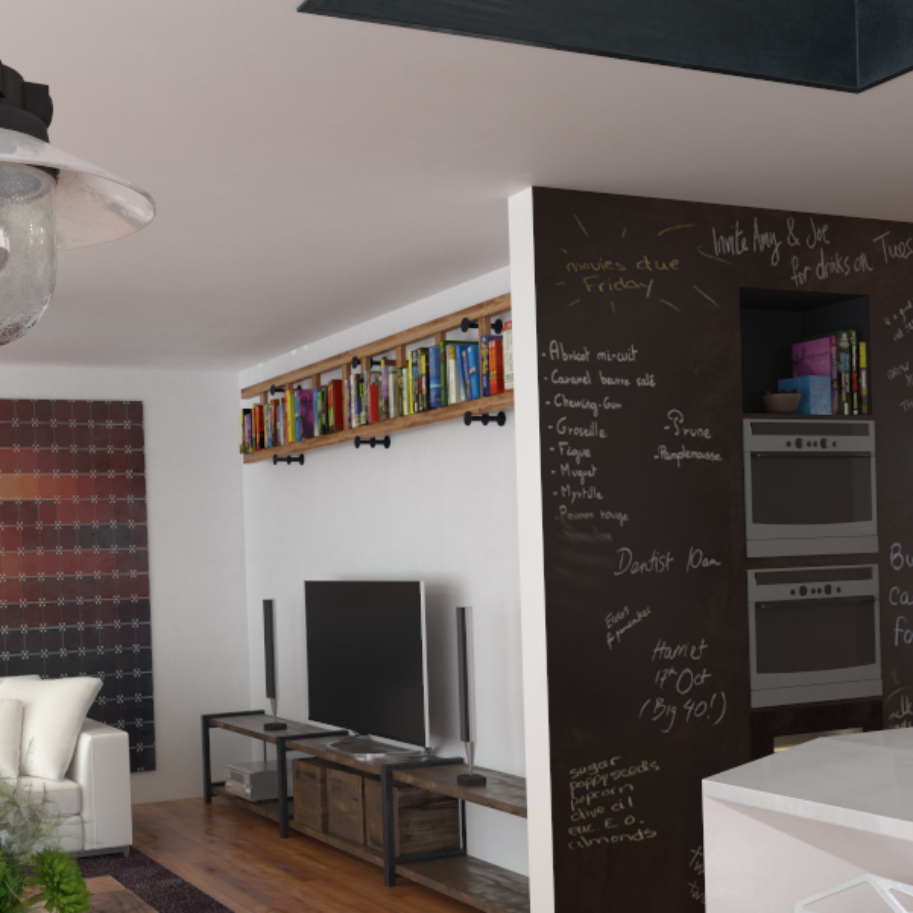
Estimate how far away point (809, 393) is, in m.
4.667
